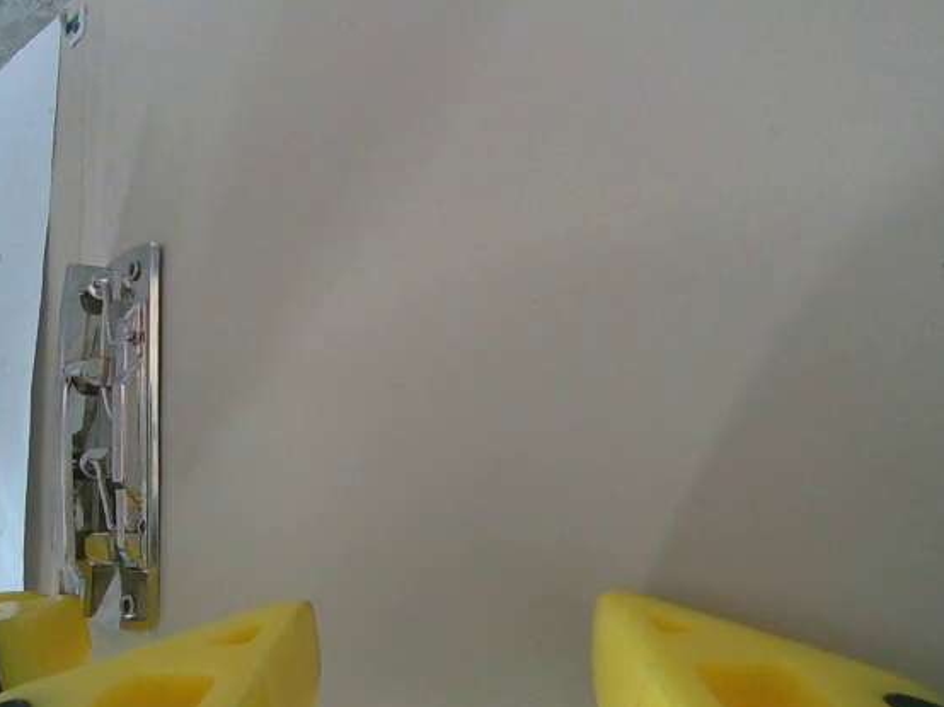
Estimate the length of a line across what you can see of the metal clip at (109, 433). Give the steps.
Actual span ≈ 8.8 cm
Opposite edges: (109, 266), (109, 585)
Span in pixels = 585 - 266 = 319 px
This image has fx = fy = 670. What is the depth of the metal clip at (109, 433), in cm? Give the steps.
Depth = focal length × actual span / span in pixels = 670 × 8.8 / 319 = 18.5 cm
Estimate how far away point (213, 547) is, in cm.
15.3
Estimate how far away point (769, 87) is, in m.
0.090
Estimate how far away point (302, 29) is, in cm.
15.2
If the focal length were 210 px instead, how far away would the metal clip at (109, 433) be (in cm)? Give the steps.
Depth = focal length × actual span / span in pixels = 210 × 8.8 / 319 = 5.8 cm
